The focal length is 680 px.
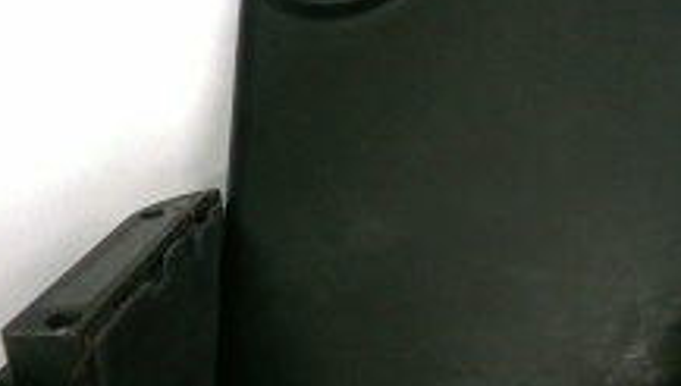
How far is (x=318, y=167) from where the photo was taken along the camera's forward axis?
89mm

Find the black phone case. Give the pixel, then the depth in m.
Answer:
[487, 149], 0.086 m

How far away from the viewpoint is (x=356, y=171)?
0.288ft

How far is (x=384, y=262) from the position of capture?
8.4 cm

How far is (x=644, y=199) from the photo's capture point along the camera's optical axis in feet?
0.268

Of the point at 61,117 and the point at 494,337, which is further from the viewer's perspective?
the point at 61,117

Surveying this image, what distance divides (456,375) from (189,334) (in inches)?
1.23

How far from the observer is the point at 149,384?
2.82 inches

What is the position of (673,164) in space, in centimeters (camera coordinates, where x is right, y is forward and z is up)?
(4.2, 8.3, 0.4)

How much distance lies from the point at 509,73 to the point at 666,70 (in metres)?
0.021

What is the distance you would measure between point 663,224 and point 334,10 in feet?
0.168

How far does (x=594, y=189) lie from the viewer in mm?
83

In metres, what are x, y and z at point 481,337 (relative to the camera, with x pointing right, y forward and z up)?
(0.017, 0.080, -0.017)

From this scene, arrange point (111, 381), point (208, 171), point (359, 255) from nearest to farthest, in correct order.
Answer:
point (111, 381), point (359, 255), point (208, 171)

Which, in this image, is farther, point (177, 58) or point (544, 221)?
point (177, 58)

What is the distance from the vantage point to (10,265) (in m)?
0.115

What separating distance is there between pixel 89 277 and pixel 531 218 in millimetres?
50

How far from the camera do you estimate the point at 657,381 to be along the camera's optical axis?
0.249 feet
